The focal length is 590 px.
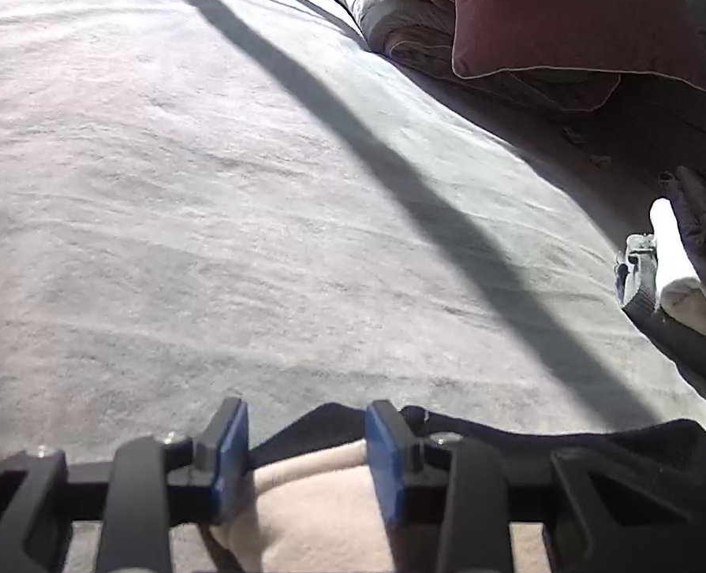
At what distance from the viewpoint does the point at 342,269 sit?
0.30 meters

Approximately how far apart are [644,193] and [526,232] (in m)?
0.56

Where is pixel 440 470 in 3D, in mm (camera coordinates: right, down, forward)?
(16, 34, 104)

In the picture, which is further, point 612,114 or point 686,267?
point 612,114

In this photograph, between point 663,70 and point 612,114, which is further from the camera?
point 612,114

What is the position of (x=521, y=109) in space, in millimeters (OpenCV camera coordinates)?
(299, -307, 976)

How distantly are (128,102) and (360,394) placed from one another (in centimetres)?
24.7

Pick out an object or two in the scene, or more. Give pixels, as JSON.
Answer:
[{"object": "garment", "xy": [311, 506]}]

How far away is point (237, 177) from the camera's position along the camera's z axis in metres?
0.33

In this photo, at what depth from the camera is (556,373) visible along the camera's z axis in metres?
0.31

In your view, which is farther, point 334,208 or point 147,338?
point 334,208

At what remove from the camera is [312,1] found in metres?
1.13

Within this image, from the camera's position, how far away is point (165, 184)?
29.1 centimetres

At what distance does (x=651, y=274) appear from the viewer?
1.451 ft

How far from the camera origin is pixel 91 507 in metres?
0.09

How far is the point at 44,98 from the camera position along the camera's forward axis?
0.31m

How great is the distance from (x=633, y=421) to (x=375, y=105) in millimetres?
404

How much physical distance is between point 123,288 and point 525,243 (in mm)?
323
